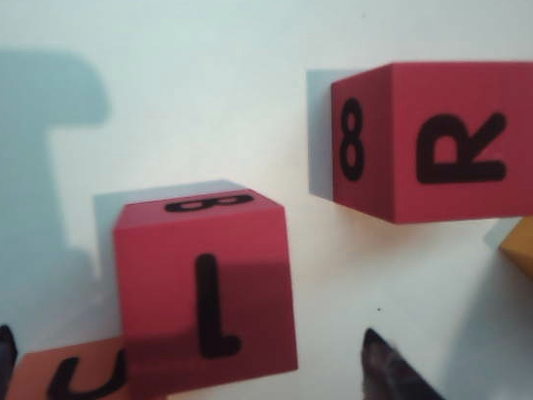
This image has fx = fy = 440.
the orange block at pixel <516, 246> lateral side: right
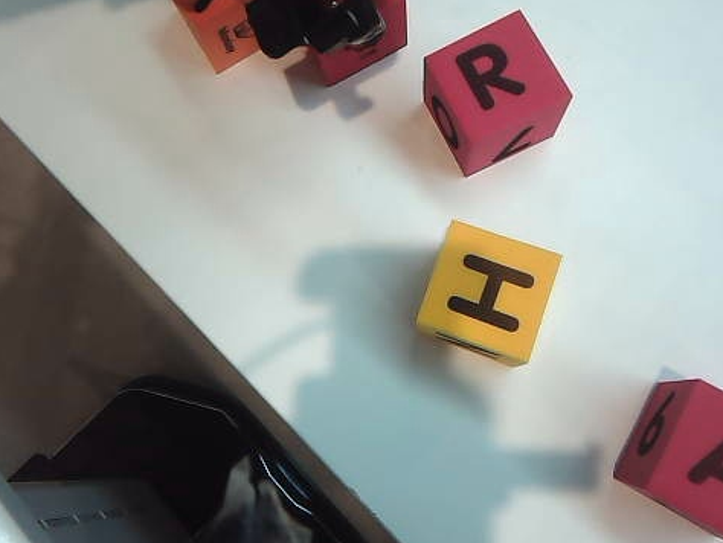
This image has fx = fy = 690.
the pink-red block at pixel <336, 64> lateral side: right
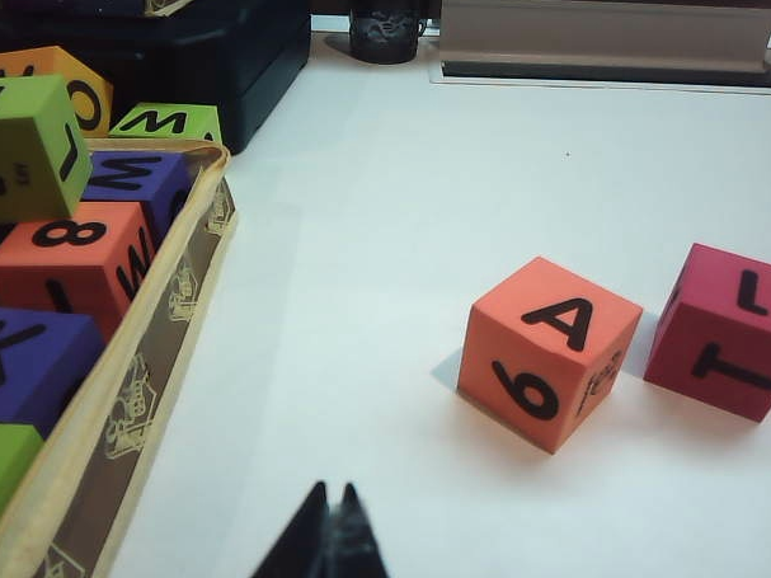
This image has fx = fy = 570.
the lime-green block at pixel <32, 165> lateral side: left
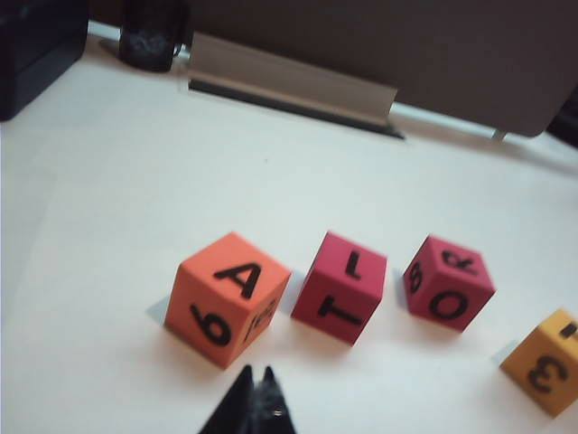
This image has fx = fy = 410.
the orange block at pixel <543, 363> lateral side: right
